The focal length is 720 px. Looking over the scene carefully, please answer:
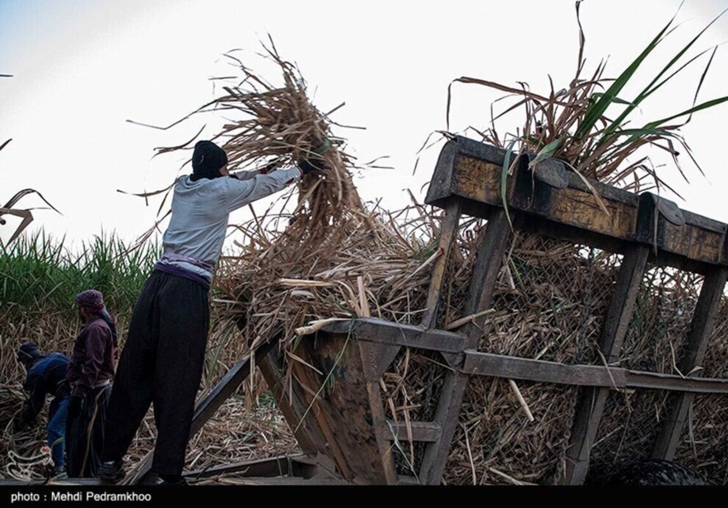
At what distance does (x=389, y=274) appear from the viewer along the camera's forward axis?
3.65m

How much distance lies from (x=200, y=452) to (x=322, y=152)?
2.84 m

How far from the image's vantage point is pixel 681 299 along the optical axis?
4434mm

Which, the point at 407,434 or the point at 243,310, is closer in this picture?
the point at 407,434

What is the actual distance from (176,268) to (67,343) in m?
6.73

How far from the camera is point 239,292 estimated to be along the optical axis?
13.9ft

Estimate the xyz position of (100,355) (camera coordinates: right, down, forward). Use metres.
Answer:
(-2.33, 0.90, 6.38)

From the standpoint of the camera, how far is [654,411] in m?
4.43

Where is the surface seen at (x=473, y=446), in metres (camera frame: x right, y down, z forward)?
(0.55, 0.97, 3.62)

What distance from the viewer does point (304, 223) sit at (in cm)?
416

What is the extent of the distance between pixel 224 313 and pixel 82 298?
9.53 ft

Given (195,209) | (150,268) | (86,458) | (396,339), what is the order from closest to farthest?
(396,339) < (195,209) < (86,458) < (150,268)

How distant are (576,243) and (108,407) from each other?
9.04ft

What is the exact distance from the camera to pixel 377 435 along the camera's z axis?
3.37 metres

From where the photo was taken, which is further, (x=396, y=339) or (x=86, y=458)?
(x=86, y=458)

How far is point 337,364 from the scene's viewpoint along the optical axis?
345cm

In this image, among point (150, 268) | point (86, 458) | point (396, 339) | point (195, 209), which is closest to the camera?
point (396, 339)

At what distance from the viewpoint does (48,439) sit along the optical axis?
23.3 feet

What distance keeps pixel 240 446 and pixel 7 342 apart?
509 centimetres

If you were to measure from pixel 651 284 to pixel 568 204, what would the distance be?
1.00m

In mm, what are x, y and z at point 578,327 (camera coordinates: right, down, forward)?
(1155, 395, 3893)

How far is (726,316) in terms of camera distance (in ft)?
15.7

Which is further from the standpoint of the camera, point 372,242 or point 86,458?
point 86,458
